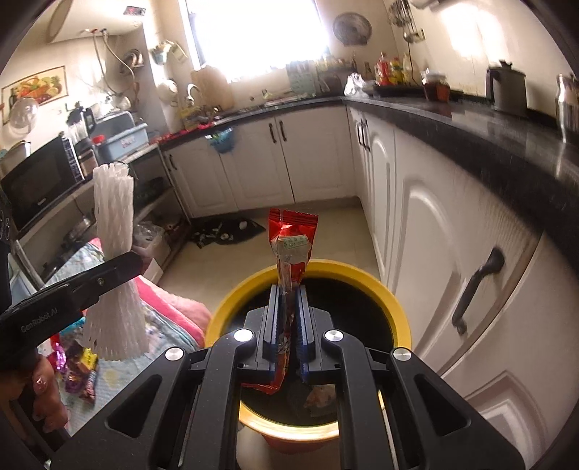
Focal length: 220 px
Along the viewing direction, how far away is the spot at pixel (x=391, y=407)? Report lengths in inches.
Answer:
2.1 inches
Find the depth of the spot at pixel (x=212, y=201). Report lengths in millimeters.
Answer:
1548 millimeters
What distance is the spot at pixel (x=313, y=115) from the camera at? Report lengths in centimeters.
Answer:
110.9 centimeters
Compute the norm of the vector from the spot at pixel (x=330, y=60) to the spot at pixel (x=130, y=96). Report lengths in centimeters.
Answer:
160.3 centimeters
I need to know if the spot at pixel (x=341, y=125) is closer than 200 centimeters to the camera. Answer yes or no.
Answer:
yes
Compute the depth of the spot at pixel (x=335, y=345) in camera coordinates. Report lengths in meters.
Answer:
0.074 meters
